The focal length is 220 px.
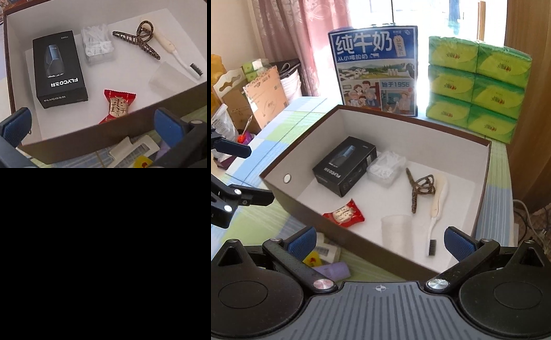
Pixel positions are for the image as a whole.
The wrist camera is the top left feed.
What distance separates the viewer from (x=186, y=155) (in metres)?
0.073

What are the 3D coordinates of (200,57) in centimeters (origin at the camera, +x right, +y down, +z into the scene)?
(19.8, -5.0, 40.6)

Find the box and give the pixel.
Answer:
[199, 102]

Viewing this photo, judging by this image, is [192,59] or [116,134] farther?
[192,59]

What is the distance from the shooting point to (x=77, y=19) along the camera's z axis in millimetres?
410

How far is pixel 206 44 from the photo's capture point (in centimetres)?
38.3

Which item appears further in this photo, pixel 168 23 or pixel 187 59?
pixel 168 23

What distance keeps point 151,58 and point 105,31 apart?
0.357ft

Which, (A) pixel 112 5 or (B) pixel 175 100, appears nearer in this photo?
(B) pixel 175 100

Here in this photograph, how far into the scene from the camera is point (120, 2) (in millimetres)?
416

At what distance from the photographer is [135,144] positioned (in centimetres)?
31.2

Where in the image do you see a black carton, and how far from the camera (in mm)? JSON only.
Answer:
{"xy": [59, 69], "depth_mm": 356}

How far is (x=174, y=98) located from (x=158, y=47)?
20.2cm

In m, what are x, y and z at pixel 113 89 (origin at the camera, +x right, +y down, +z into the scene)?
(0.018, 0.010, 0.382)

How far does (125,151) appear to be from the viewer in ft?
1.007

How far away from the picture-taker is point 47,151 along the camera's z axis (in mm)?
255

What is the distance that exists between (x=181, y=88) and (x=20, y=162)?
34.4 cm

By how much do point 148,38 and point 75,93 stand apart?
19.0 cm

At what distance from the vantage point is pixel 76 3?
0.380 meters
